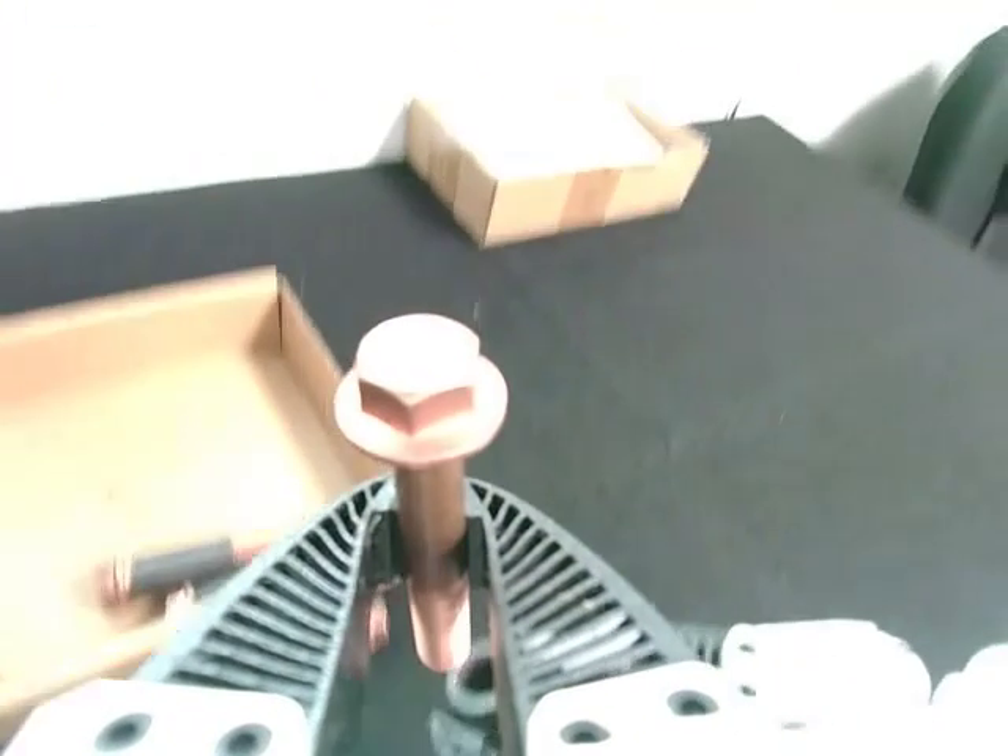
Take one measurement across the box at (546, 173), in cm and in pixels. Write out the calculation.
True size ≈ 23.3 cm
Opposite edges: (418, 173), (696, 173)
Apparent size = 696 − 418 = 278 px
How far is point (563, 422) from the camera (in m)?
0.382
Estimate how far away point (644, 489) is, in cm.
35.4
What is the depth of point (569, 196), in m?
0.543
